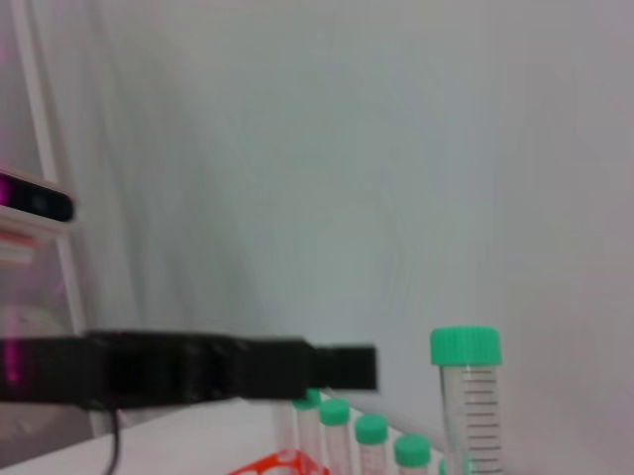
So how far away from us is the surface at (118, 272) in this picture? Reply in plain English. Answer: That's 1.107 m.
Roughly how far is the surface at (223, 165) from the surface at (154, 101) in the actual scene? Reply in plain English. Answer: It's about 0.199 m.
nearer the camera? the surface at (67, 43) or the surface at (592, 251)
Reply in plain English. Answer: The surface at (592, 251) sits closer.
